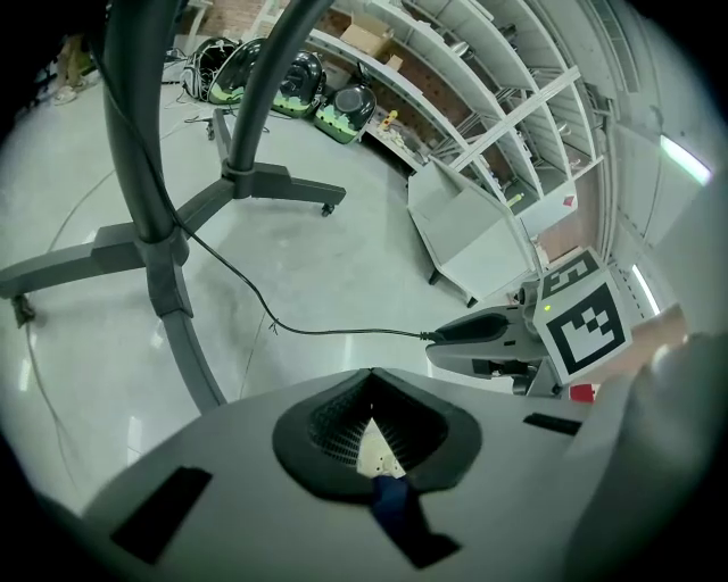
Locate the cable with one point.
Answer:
[320, 333]

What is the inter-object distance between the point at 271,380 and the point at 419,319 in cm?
48.8

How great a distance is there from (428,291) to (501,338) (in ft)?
1.97

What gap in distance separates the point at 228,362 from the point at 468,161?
1926 millimetres

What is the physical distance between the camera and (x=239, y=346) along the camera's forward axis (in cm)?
26.0

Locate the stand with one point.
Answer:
(160, 244)

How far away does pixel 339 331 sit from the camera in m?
0.39

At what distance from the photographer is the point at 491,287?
0.80 meters

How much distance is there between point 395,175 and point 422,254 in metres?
0.90

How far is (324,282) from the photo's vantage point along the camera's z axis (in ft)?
1.41

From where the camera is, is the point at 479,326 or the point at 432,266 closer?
the point at 479,326

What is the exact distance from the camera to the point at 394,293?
0.57 metres

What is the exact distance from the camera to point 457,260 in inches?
26.18

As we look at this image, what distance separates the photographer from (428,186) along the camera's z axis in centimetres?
99.0

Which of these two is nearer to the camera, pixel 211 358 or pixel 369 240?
pixel 211 358

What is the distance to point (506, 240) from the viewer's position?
0.57m

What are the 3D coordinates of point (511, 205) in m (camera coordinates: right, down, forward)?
(1.633, -0.951, 1.493)

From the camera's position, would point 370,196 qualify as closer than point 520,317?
No

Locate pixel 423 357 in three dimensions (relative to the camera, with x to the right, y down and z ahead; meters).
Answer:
(0.185, 0.219, 0.519)
